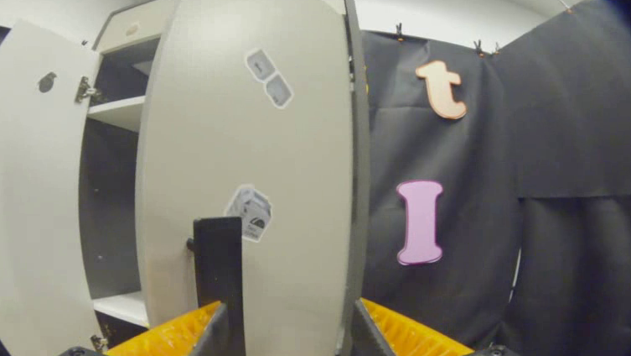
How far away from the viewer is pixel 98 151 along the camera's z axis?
0.425m

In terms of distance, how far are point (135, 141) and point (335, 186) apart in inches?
21.19

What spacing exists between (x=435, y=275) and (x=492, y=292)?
0.301 metres

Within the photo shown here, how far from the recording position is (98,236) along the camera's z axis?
0.410 meters

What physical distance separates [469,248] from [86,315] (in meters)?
1.176

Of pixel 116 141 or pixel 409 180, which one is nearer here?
pixel 116 141

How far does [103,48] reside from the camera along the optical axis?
368 mm

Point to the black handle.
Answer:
(219, 296)

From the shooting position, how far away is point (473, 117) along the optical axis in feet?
3.010

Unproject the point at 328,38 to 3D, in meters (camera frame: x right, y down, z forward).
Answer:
(0.025, -0.224, 0.333)

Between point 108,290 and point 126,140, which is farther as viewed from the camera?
point 126,140

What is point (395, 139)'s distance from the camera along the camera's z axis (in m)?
0.958

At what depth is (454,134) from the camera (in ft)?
3.035

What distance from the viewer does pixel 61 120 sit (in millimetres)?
305

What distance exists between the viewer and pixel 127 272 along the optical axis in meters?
0.492

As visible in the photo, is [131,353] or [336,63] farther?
[336,63]

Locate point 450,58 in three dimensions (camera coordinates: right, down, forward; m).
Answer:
(0.594, -0.592, 0.949)

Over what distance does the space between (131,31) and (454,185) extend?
1.088m
